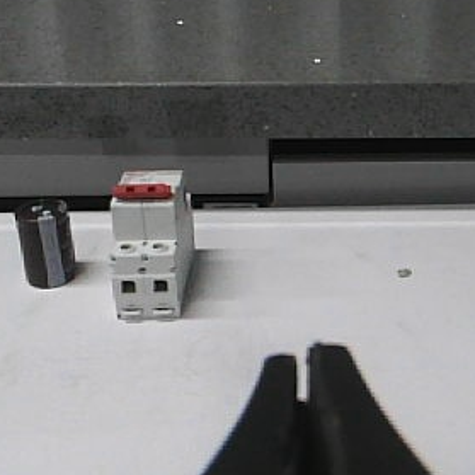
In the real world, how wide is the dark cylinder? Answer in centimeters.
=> 2.8cm
